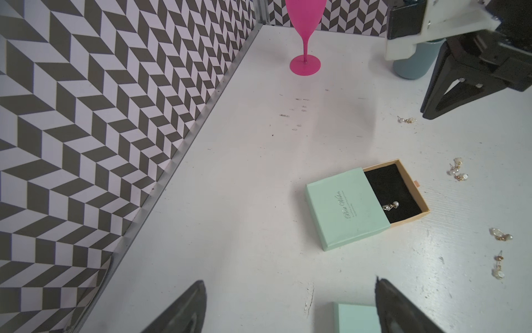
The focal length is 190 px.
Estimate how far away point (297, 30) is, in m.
0.371
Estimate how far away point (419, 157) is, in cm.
32.0
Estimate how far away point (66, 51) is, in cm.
21.3
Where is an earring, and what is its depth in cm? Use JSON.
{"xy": [394, 205], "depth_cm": 27.5}
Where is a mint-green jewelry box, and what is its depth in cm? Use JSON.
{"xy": [350, 217], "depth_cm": 26.0}
